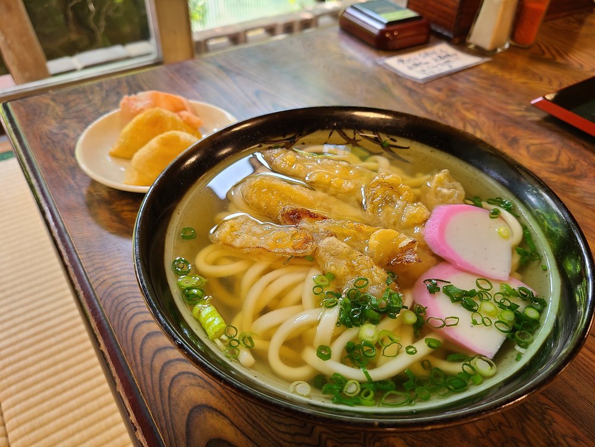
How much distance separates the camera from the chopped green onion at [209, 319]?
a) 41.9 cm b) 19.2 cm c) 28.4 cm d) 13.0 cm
c) 28.4 cm

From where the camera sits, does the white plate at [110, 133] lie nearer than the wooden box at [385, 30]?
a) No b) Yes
b) Yes

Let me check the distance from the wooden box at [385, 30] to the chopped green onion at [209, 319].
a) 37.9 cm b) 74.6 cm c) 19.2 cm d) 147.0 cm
a) 37.9 cm

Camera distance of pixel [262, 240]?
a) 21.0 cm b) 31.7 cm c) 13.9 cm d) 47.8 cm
b) 31.7 cm

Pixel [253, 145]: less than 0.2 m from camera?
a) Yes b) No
b) No

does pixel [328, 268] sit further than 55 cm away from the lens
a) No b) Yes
a) No

